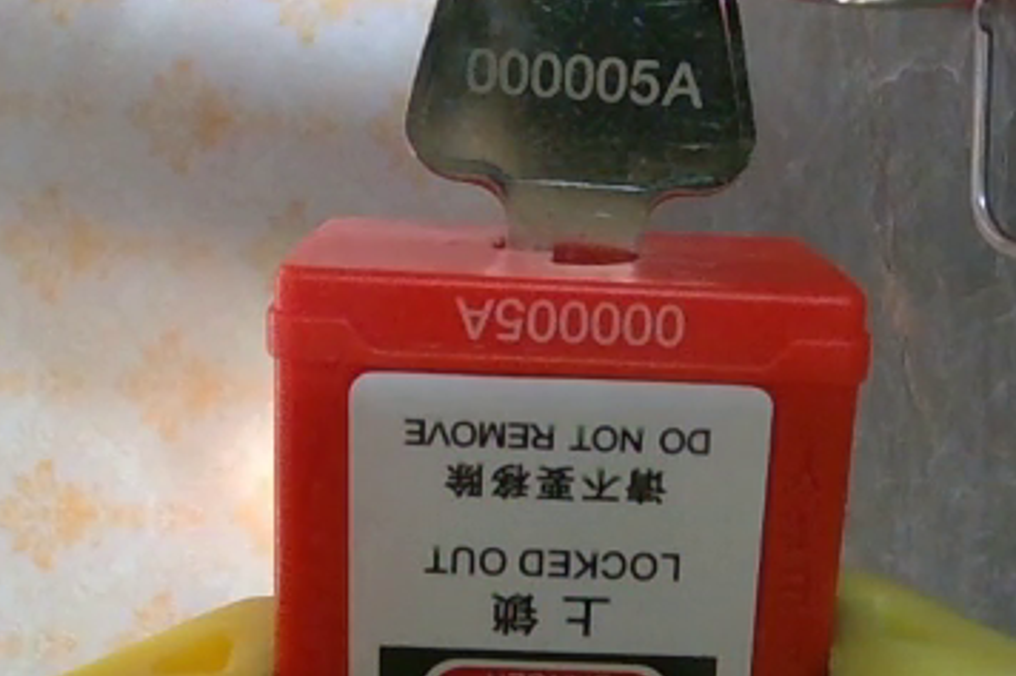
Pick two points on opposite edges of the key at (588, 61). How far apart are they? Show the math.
True size ≈ 2.3 cm
Edges: (420, 61), (743, 61)
Apparent size = 743 - 420 = 323 px
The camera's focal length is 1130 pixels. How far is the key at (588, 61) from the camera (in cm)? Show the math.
Depth = focal length × true size / apparent size = 1130 × 2.3 / 323 = 8.0 cm
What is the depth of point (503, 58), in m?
0.078
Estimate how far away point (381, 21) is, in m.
0.599
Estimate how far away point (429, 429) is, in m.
0.072
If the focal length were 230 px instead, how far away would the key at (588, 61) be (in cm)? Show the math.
Depth = focal length × true size / apparent size = 230 × 2.3 / 323 = 1.6 cm
